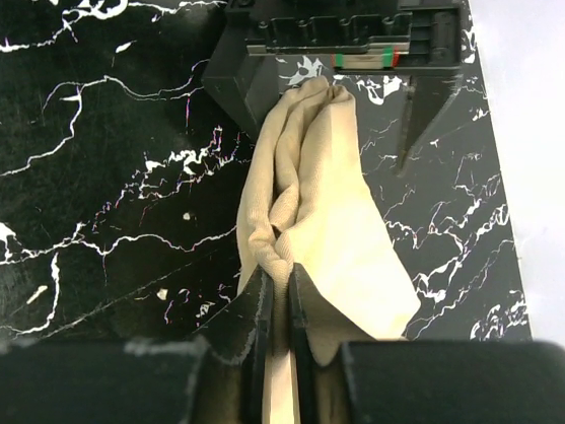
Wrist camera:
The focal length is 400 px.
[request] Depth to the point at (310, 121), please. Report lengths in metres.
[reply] About 0.266 metres.
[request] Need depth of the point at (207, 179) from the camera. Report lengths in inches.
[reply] About 10.0 inches.
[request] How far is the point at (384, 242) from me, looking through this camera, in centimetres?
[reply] About 31.0 centimetres.
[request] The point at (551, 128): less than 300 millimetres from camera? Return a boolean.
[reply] False
